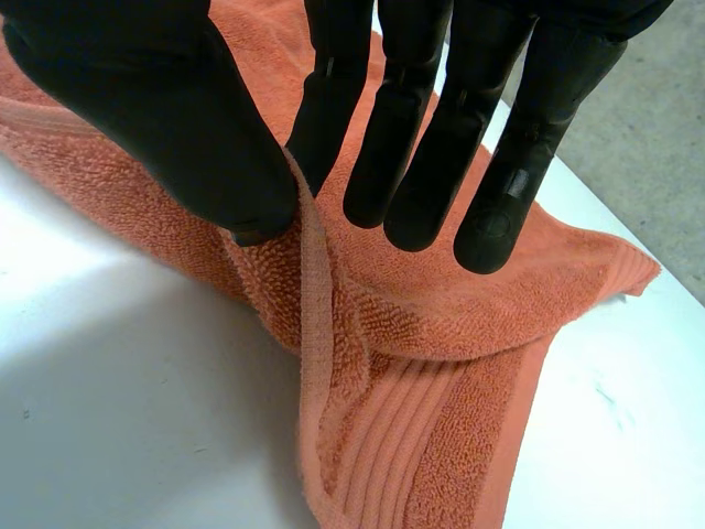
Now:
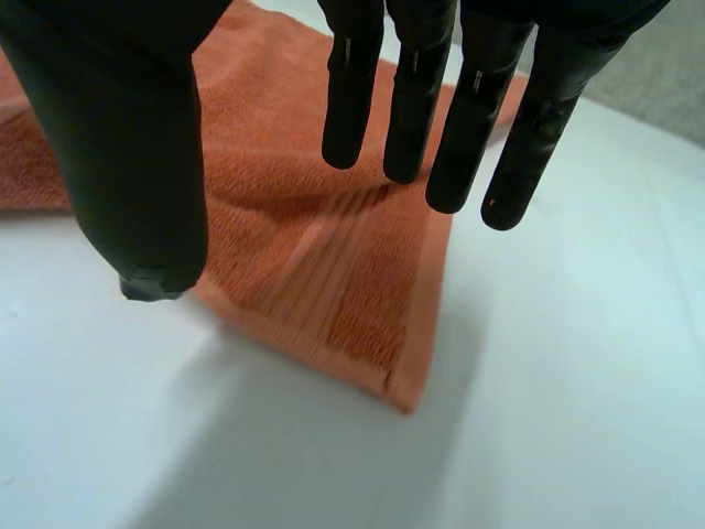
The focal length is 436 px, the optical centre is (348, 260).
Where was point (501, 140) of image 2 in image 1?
[589, 306]
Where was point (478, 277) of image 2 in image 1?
[540, 500]
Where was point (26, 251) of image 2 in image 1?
[71, 312]
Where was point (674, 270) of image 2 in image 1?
out of view
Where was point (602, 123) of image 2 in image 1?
[680, 311]
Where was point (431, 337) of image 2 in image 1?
out of view
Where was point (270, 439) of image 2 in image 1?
out of view
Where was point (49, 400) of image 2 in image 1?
out of view
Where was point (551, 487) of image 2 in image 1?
out of view
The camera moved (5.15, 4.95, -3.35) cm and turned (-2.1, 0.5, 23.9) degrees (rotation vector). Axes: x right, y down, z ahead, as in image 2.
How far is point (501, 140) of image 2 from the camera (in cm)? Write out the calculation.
In image 1: (589, 306)
Lens distortion: small
With the camera's turn undone = (589, 306) rotated by (2.1, -0.5, -23.9) degrees = (579, 190)
Shift in x = 579 - 501 = 78 px
Pixels from centre = 579 - 348 = 231 px
Depth = (focal length · move right - pixels from centre · move ahead) / shift = (436 · 5.15 - 231 · (-3.35)) / 78 = (2245.4 - (-773.85)) / 78 = 3019.25 / 78 = 38.7 cm
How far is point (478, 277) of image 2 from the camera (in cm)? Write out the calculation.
In image 1: (540, 500)
Lens distortion: small
With the camera's turn undone = (540, 500) rotated by (2.1, -0.5, -23.9) degrees = (608, 384)
Shift in x = 608 - 478 = 130 px
Pixels from centre = 608 - 348 = 260 px
Depth = (focal length · move right - pixels from centre · move ahead) / shift = (436 · 5.15 - 260 · (-3.35)) / 130 = (2245.4 - (-871)) / 130 = 3116.4 / 130 = 24.0 cm
